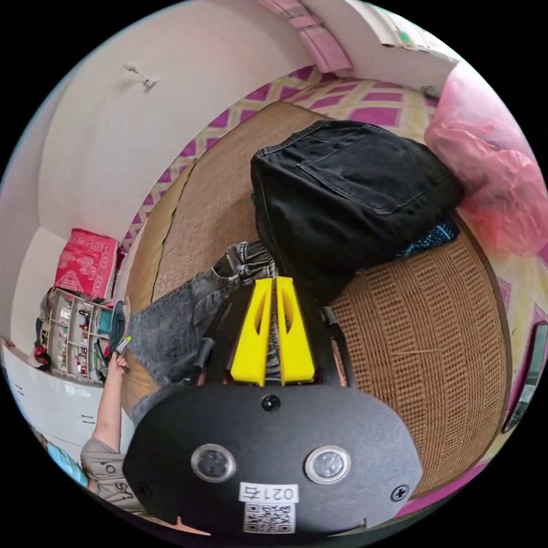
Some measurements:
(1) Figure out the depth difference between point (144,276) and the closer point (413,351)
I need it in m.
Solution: 0.580 m
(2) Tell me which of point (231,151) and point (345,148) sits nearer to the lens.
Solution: point (345,148)
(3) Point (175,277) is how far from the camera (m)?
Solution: 0.484 m
